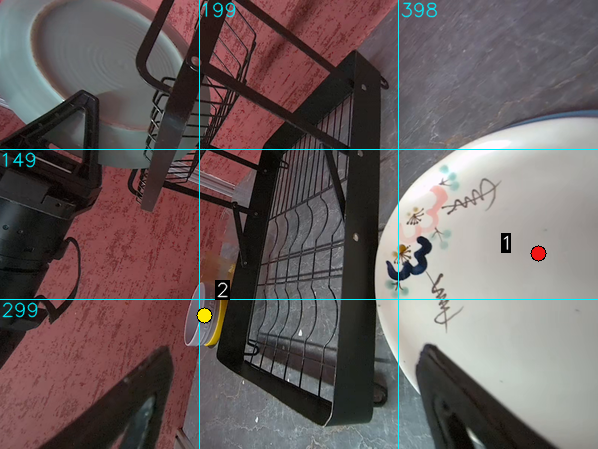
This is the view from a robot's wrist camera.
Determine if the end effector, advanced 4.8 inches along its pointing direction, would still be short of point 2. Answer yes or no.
Yes.

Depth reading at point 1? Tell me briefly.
Maybe 6.5 inches.

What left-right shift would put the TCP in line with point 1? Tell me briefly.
Looks like 6.5 inches right.

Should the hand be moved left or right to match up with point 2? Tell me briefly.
I'm going with left.

